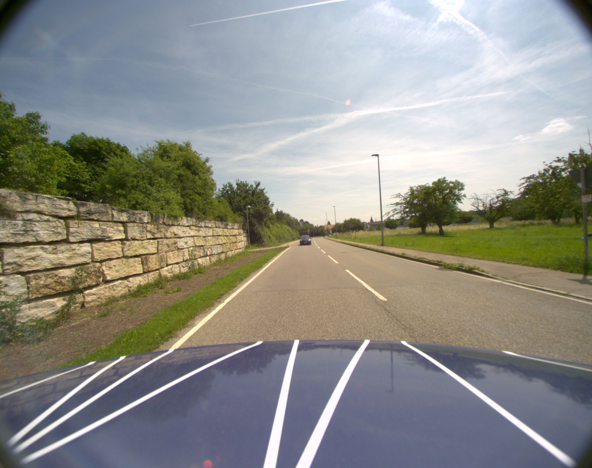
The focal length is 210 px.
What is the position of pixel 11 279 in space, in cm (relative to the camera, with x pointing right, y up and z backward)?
(-502, -76, -365)

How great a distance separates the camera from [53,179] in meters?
5.16

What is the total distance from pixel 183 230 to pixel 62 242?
486cm

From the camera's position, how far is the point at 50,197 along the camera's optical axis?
17.5 feet

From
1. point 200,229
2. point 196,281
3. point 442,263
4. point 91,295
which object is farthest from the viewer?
point 200,229

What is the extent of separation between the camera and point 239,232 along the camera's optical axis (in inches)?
672

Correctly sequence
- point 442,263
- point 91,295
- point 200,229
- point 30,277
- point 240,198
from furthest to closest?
point 240,198 > point 200,229 > point 442,263 > point 91,295 > point 30,277

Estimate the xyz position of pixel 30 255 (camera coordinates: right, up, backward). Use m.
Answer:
(-5.08, -0.36, -3.96)

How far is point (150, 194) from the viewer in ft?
25.3

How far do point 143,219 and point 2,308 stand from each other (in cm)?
377

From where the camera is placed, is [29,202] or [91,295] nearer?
[29,202]

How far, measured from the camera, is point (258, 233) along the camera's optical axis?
2613cm

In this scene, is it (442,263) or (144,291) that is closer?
(144,291)

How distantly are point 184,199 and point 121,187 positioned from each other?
9.55ft

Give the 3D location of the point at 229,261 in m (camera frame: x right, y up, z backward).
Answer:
(-4.29, -1.62, -13.23)

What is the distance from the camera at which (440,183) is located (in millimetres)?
25486

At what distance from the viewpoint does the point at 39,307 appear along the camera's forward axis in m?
4.05

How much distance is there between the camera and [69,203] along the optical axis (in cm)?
544

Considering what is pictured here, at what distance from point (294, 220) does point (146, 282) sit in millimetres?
70139

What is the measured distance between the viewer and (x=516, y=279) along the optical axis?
605 centimetres

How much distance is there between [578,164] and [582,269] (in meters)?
12.3

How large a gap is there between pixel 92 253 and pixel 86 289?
0.86m

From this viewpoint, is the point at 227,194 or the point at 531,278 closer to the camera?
the point at 531,278
